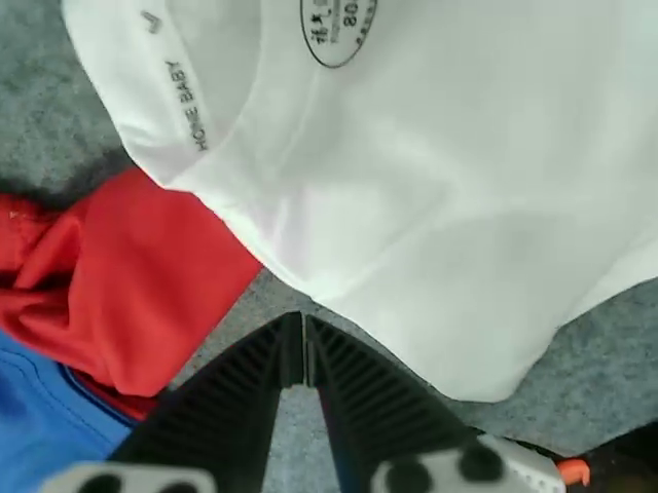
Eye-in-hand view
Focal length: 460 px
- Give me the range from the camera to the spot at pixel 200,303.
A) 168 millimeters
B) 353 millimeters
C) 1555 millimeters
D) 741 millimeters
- A
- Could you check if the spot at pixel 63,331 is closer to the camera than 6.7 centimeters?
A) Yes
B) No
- B
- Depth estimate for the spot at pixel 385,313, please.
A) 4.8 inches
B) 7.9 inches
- B
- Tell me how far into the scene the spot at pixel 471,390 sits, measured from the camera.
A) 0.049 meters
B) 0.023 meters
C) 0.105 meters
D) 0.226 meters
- D
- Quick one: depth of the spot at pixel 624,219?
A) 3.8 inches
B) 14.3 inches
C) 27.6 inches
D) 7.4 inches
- D
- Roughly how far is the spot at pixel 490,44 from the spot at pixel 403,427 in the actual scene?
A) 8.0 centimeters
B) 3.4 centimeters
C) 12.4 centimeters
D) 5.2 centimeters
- C
